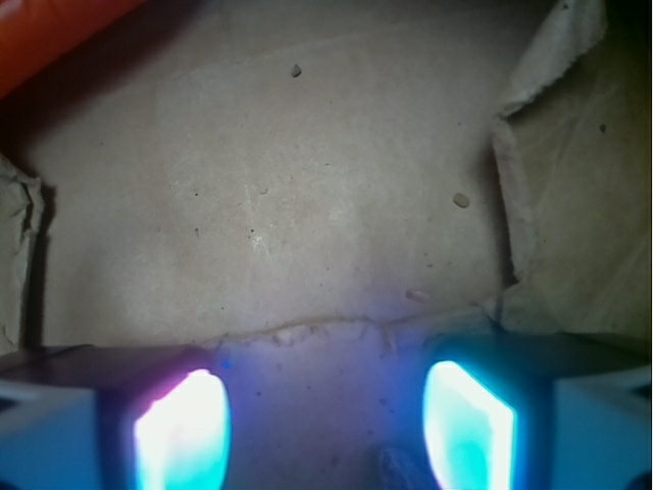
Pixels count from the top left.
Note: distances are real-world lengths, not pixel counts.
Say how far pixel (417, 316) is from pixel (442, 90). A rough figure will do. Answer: About 2 inches
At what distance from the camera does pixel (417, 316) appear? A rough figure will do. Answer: About 3 inches
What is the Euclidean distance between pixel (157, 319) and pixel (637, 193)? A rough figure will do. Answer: About 4 inches
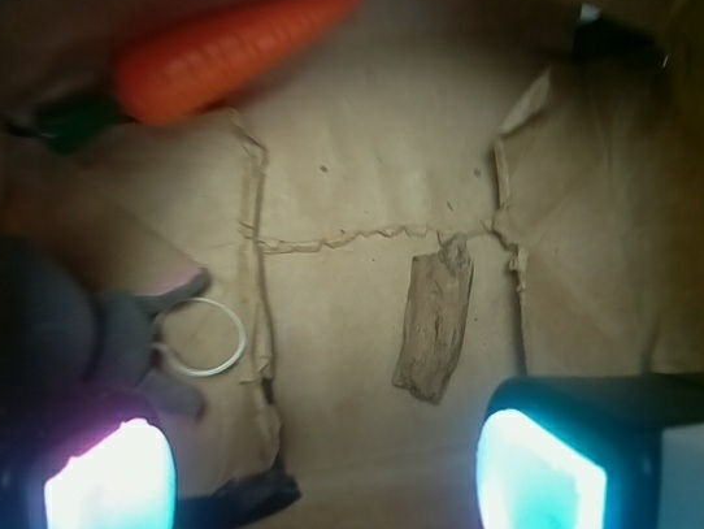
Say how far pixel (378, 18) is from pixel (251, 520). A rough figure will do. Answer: About 8 inches
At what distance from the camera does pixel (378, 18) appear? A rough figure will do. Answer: About 7 inches
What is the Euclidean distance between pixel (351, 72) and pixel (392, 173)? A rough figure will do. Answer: About 2 inches
